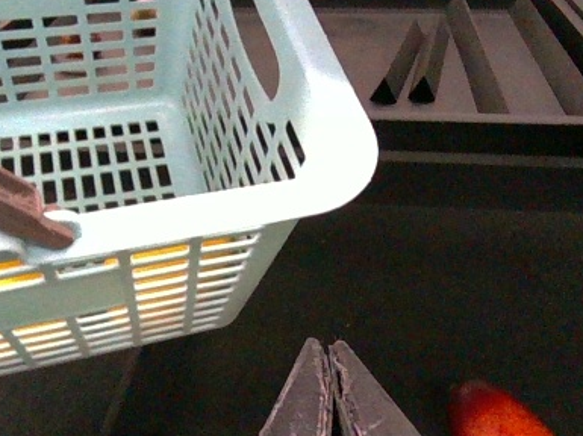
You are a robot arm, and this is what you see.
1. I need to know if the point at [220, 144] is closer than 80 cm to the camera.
Yes
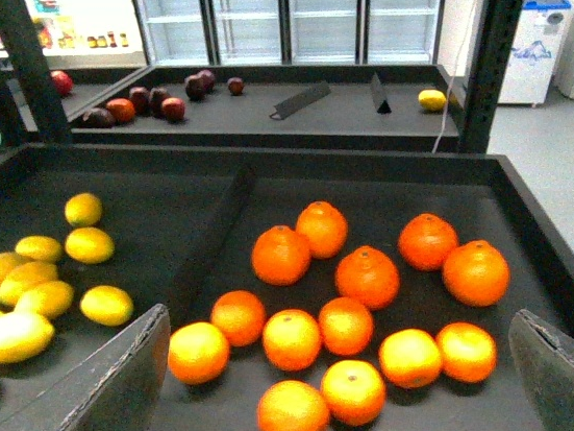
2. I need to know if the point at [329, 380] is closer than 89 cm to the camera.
Yes
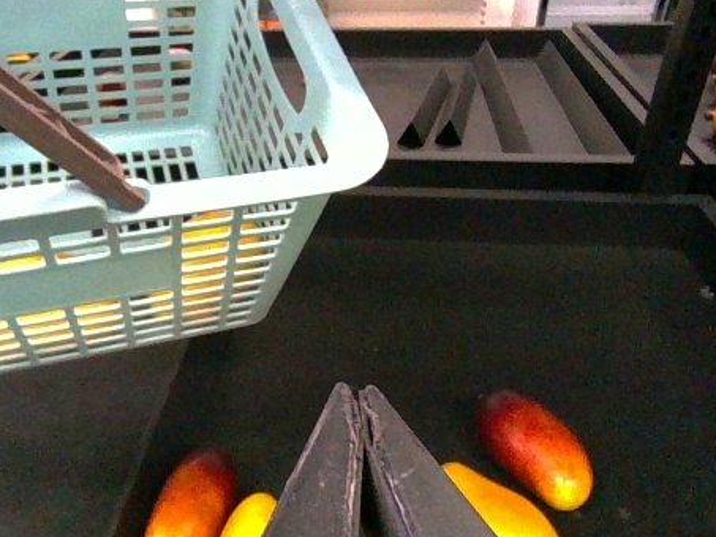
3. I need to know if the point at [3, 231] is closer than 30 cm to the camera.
Yes
